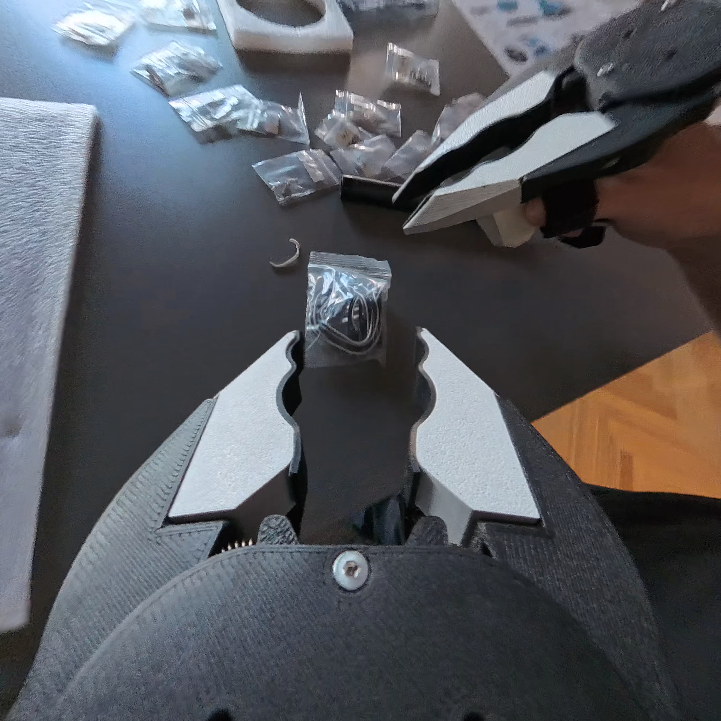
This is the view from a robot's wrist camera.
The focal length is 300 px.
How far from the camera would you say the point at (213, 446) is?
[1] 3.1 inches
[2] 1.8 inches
1
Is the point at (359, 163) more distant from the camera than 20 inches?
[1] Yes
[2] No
2
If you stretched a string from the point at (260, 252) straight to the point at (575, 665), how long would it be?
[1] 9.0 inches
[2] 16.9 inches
1
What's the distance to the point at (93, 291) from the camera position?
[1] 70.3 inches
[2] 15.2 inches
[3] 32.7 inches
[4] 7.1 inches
4
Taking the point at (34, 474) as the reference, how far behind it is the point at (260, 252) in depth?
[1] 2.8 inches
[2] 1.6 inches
1
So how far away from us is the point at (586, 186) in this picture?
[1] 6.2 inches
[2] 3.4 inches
1
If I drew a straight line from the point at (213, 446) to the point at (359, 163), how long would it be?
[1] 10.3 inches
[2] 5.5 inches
1
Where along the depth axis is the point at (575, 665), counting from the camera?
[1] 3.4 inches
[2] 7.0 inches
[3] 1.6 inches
3
